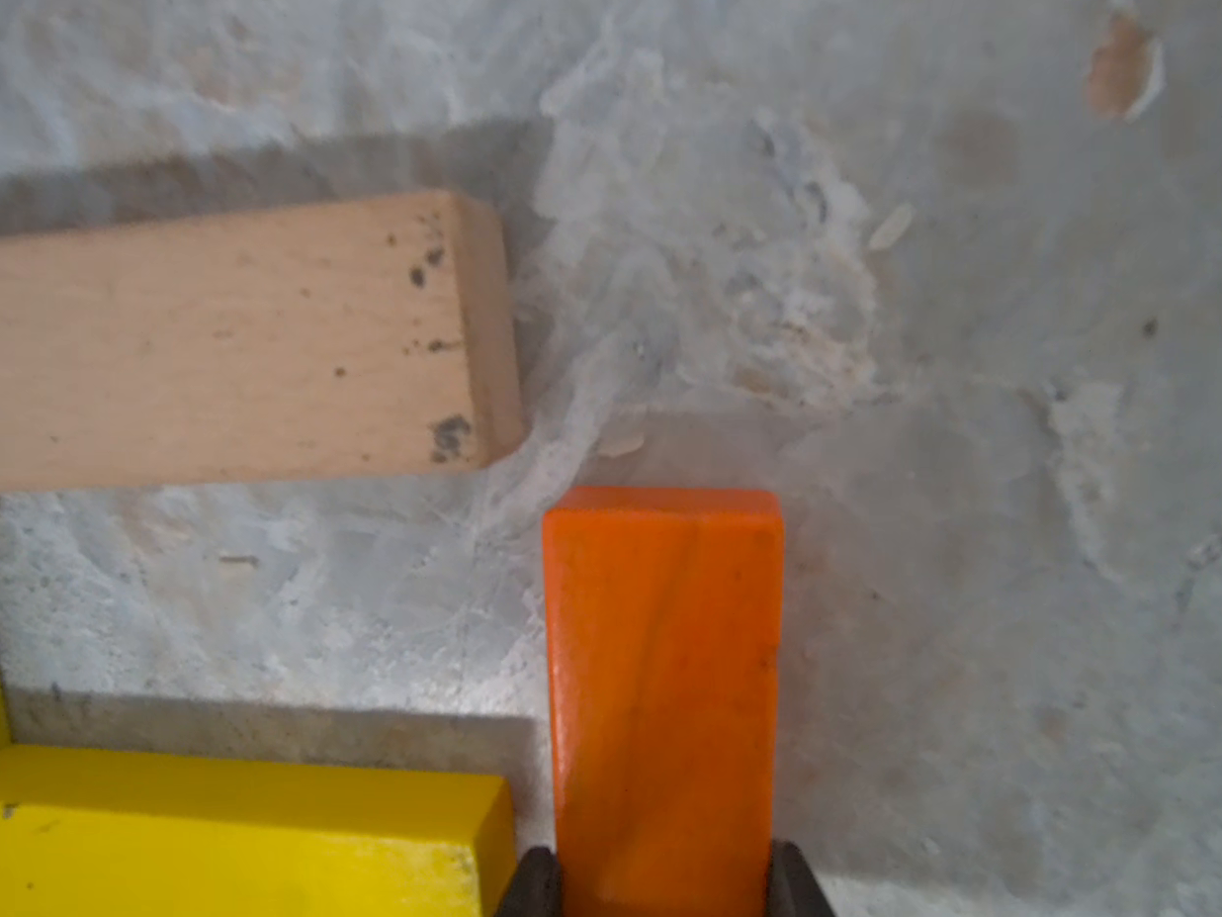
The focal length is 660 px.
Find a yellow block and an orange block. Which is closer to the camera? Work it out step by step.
Yellow block: at (319, 882), depth ~ 9.8 cm
Orange block: at (662, 565), depth ~ 7.6 cm
Depths: 7.6 < 9.8
Answer: orange block
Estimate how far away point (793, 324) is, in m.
0.09
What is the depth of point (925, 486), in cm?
9.0
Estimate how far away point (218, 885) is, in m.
0.10
